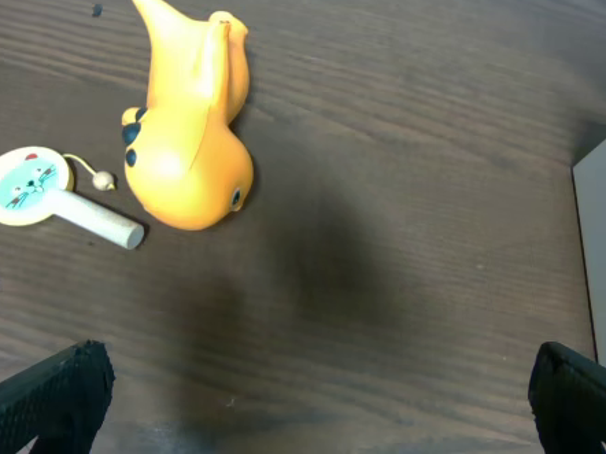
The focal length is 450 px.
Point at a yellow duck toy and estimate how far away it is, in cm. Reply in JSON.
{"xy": [188, 158], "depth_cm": 21.7}
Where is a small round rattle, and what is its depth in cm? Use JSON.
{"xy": [26, 180], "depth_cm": 25.8}
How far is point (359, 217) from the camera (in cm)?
28.7
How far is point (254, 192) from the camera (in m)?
0.284
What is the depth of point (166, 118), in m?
0.224
